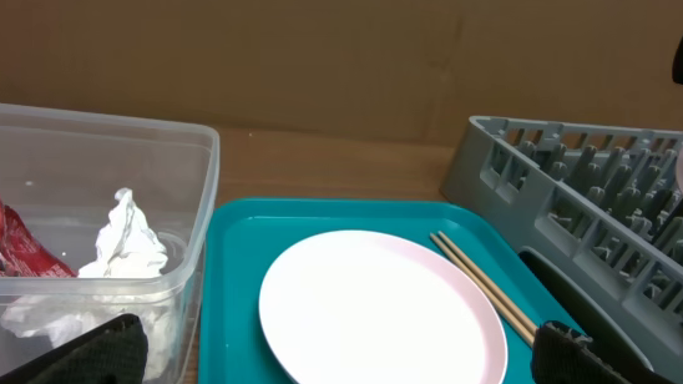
Operator: Which one is closer up, the spot at pixel (266, 242) or the spot at pixel (374, 8)?
Robot: Between the spot at pixel (266, 242) and the spot at pixel (374, 8), the one more in the foreground is the spot at pixel (266, 242).
Operator: Please determine how far apart the spot at pixel (266, 242) and the spot at pixel (592, 190) are. A rough figure will do.
Robot: From the spot at pixel (266, 242) to the spot at pixel (592, 190) it is 46 cm.
Operator: Please report the distance between the lens and the spot at pixel (99, 383). A rough figure will do.
Robot: Seen from the camera, the spot at pixel (99, 383) lies at a depth of 8 cm.
